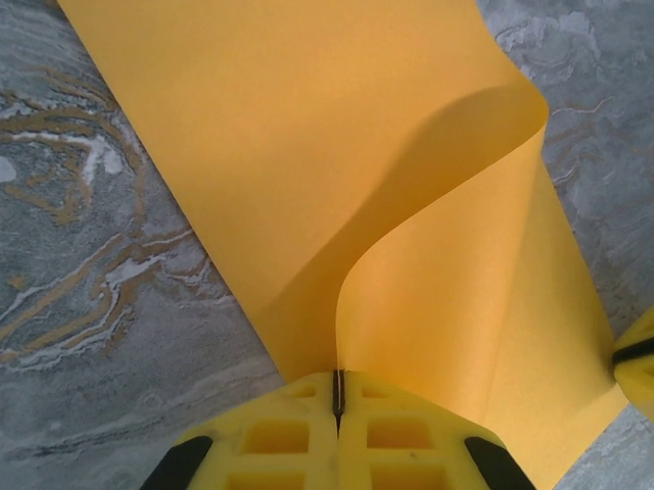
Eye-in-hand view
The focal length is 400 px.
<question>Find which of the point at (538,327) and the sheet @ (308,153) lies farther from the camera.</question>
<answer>The point at (538,327) is further.</answer>
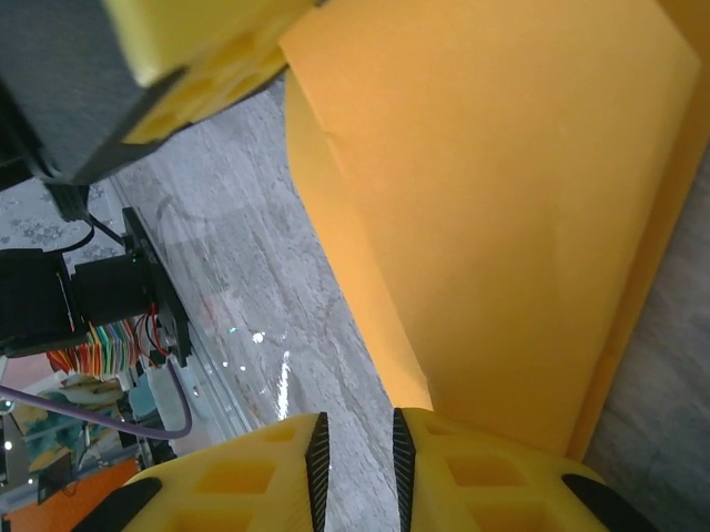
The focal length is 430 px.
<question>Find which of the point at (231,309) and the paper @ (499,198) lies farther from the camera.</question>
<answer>The point at (231,309) is further.</answer>
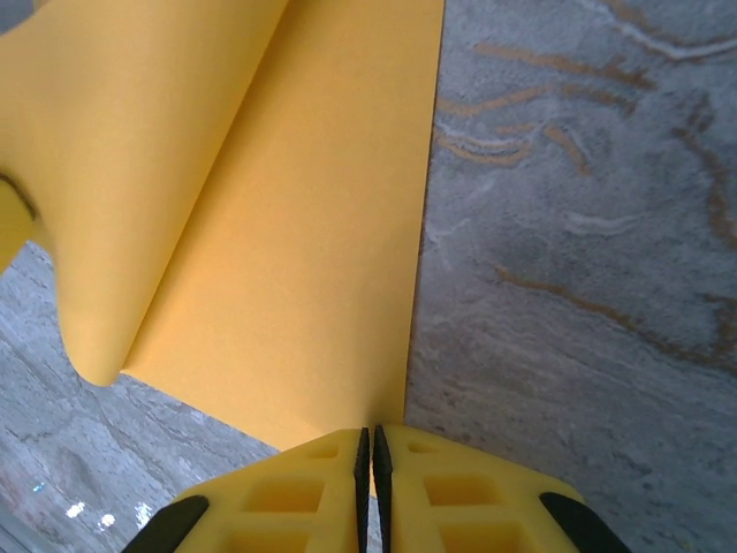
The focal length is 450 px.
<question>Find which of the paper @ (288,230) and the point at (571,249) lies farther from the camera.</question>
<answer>The paper @ (288,230) is further.</answer>
